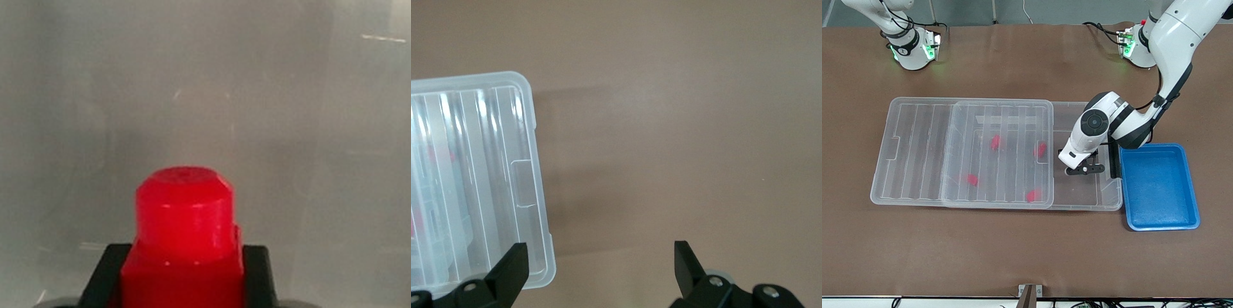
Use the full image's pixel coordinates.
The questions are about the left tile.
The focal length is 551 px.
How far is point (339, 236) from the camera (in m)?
0.21
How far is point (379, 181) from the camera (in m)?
0.20
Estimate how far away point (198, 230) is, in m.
0.14
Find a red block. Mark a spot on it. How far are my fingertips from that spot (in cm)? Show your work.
Where the fingertips would meet: at (185, 299), depth ≈ 16.4 cm
Red block: at (181, 293), depth ≈ 13.7 cm
Ahead = object depth - fingertip depth = 13.7 - 16.4 = -2.7 cm
Right of the fingertips ≈ 0.1 cm
Down from the fingertips ≈ -1.2 cm
Straight-line distance = sqrt(ahead^2 + right^2 + down^2) = sqrt((-2.7)^2 + 0.1^2 + (-1.2)^2) = 3.0 cm
